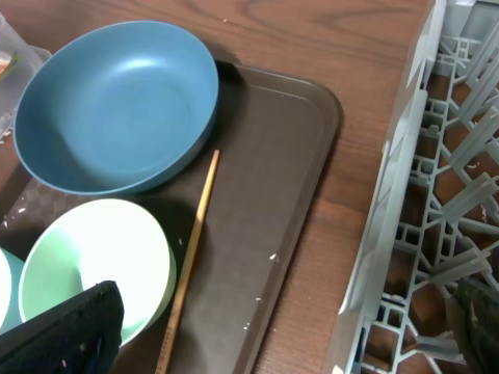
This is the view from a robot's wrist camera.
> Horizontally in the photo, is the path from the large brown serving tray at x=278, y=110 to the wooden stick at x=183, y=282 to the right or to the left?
Left
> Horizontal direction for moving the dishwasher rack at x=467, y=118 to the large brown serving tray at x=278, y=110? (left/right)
Left
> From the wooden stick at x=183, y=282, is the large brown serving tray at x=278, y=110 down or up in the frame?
Up
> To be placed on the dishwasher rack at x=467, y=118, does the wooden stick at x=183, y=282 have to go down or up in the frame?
Up
